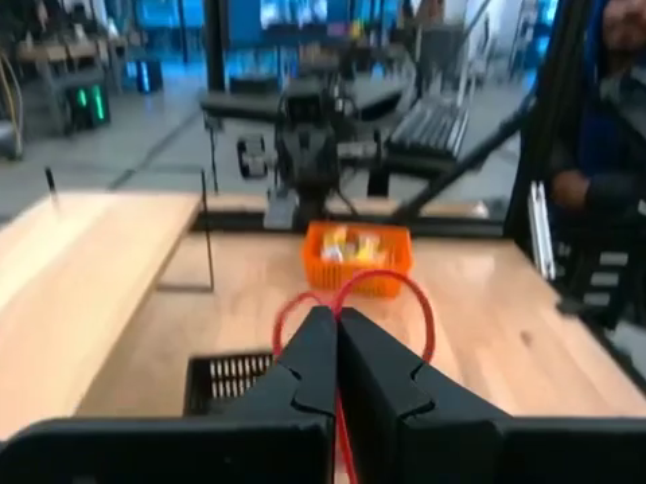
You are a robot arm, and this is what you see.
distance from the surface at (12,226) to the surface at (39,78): 416.3 cm.
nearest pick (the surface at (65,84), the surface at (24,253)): The surface at (24,253).
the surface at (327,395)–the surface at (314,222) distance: 71.0 cm.
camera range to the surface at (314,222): 77.1 cm.
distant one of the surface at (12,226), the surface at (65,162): The surface at (65,162).
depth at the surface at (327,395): 6.4 cm.
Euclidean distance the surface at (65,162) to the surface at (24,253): 345.3 cm.
